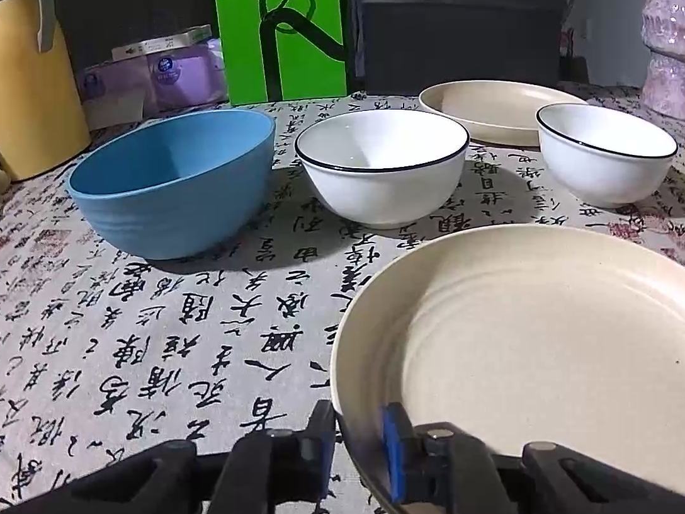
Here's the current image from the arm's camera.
[request] which of the pink vase and the cloth @ 30,356 does the camera see from farther away
[reply] The pink vase, by depth.
[request] Check which of the round cream plate @ 516,334 and the cream bowl @ 376,149 is farther from the camera.
[reply] The cream bowl is further.
[request] Planning a pinch grasp on the cream bowl @ 376,149: how wide is it (centimeters)?
[reply] Best guess: 9.7 centimetres.
[request] How far are the pink vase @ 684,29 and the round cream plate @ 516,334 from each other (centimeters)?
[reply] Roughly 57.3 centimetres.
